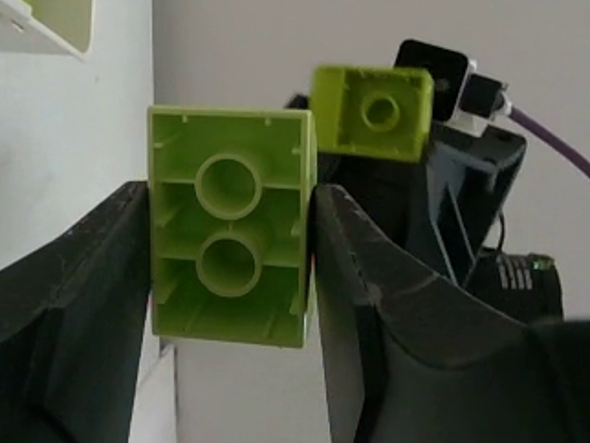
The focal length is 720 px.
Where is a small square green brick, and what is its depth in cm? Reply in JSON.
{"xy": [233, 172], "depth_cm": 14.0}
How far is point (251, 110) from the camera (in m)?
0.14
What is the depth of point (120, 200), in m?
0.13
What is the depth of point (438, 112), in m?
0.40
